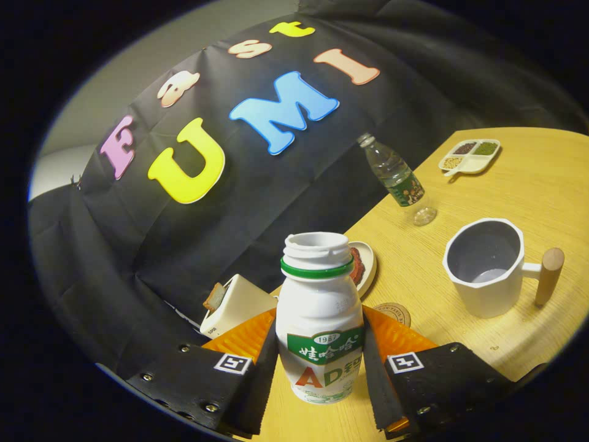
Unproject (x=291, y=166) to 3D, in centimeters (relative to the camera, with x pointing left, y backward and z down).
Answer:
(1.4, -67.8, -21.9)

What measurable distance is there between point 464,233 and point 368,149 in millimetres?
230

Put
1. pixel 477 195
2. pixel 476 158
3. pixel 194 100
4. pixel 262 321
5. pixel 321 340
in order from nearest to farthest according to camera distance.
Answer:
pixel 321 340, pixel 262 321, pixel 477 195, pixel 476 158, pixel 194 100

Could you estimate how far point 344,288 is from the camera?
0.312 feet

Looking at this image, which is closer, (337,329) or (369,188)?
(337,329)

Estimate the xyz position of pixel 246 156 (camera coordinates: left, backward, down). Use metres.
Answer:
(0.177, -0.679, -0.265)

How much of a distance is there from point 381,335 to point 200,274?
2.694 ft

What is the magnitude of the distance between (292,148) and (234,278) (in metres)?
0.513

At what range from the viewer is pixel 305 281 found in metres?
0.092

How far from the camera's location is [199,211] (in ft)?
2.333

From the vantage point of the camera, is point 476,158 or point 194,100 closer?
point 476,158

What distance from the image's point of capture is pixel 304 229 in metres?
0.709

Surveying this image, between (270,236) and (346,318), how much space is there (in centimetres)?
63.7

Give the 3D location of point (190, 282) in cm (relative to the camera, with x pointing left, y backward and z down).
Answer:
(46.3, -75.6, 29.2)

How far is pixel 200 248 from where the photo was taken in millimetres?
734

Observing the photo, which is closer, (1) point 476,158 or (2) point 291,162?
(1) point 476,158

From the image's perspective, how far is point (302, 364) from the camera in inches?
3.56

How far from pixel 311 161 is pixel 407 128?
42.2 cm

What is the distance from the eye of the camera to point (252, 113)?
0.653 metres

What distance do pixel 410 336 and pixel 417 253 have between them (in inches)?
10.42

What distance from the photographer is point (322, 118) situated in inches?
25.36

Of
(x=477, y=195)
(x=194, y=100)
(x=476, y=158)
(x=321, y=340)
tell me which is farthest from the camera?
(x=194, y=100)

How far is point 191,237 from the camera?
28.62 inches
